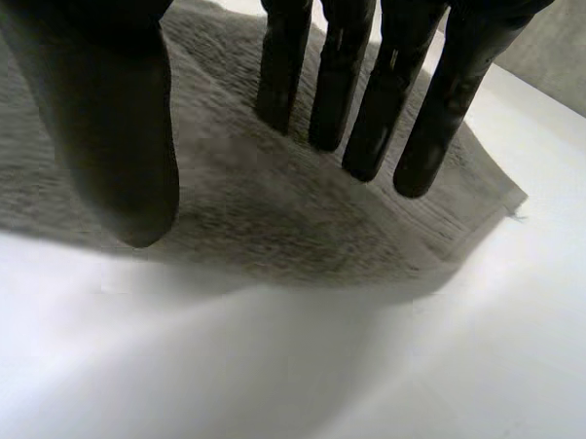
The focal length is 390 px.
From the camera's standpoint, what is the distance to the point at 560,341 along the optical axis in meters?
0.176

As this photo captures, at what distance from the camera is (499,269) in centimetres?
20.0

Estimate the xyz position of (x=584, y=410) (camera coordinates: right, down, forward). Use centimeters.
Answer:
(11.4, 7.4, 15.2)

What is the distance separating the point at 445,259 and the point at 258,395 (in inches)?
4.61

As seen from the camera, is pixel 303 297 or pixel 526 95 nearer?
pixel 303 297

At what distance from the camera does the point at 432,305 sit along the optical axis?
0.166 meters

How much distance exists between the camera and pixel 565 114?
1.621ft

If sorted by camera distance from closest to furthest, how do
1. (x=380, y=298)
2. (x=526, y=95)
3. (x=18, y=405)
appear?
1. (x=18, y=405)
2. (x=380, y=298)
3. (x=526, y=95)

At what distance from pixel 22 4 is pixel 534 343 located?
8.07 inches

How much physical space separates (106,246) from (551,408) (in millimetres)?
177

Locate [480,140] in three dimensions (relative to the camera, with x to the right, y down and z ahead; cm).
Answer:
(15.9, -6.7, 32.7)

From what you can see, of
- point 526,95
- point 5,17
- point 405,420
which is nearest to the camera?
point 5,17

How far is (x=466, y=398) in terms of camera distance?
13.8 cm

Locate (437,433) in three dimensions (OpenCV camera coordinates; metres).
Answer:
(0.047, 0.069, 0.125)

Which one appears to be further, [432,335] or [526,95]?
[526,95]

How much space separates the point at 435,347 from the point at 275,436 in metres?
0.073

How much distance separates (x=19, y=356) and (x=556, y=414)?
0.184 metres

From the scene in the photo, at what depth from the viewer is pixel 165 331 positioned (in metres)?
0.122

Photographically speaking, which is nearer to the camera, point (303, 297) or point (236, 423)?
point (236, 423)

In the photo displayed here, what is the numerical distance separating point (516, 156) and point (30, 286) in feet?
1.150

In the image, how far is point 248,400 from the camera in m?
0.115

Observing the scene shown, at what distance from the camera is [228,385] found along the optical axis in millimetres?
116

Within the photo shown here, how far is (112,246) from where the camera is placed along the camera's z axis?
136 millimetres
